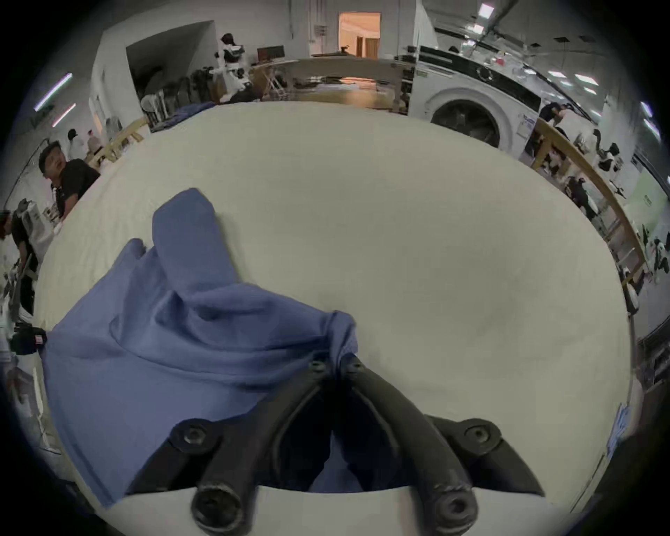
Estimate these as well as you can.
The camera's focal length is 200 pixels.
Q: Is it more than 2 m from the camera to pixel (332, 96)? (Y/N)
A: N
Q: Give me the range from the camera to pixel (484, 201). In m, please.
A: 0.208 m
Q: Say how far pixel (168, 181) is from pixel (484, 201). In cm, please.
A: 48.0 cm
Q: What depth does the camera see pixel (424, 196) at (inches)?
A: 7.9 in
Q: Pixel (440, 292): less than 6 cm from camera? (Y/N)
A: N
